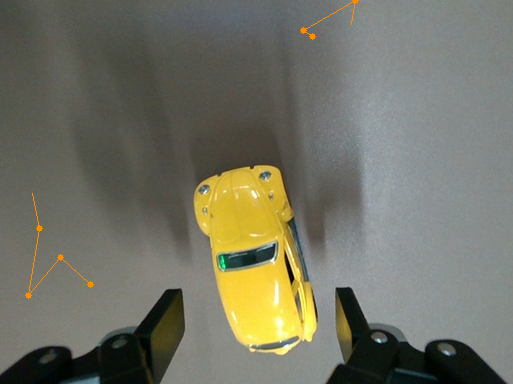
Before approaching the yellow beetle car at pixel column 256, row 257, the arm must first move 0.0 cm to the left and 2.6 cm up.
